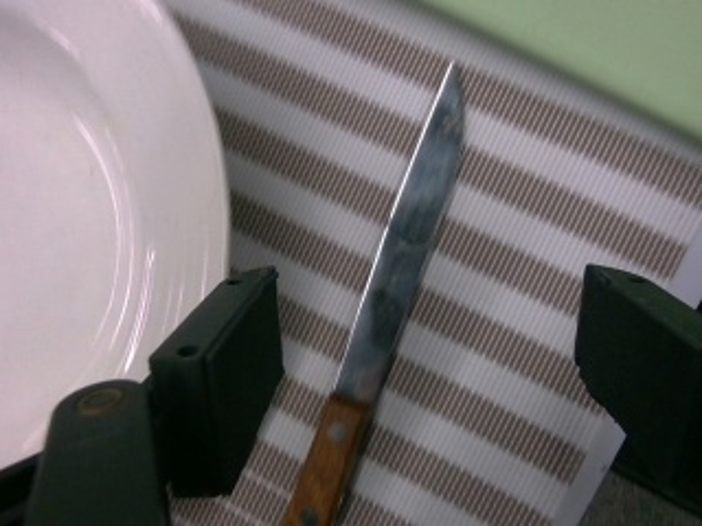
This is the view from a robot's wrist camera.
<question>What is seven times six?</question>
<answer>Seven times six is forty-two.</answer>
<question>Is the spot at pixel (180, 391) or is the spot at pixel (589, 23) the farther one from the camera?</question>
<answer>The spot at pixel (589, 23) is further away.</answer>
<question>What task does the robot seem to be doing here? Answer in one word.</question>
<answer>Grasping</answer>
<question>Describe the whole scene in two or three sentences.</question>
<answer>A knife with a wooden handle lies on a brown and white striped mat, between the two dark jaws of a gripper. Part of a glossy white plate is on the left. A pale green surface fills the top right corner.</answer>
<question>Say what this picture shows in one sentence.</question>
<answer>The picture shows a gripper's dark jaws on either side of a wooden-handled knife on a striped mat, with a white plate to the left.</answer>
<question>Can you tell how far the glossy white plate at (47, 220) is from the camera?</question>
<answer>Maybe 0.180 metres.</answer>
